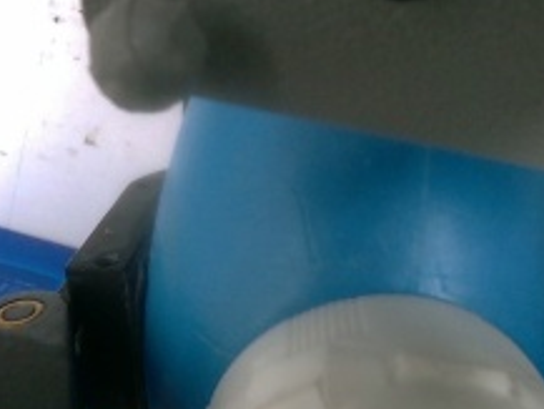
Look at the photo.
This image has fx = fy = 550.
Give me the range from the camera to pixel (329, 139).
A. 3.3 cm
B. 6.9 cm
B
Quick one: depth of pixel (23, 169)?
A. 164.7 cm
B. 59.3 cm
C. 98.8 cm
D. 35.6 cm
D
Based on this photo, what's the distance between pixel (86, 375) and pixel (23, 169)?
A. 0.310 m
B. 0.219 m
A
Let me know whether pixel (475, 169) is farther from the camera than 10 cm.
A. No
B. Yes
A
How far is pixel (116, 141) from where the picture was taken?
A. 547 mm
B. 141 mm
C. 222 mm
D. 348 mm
D
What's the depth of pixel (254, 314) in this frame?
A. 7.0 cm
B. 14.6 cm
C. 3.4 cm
A
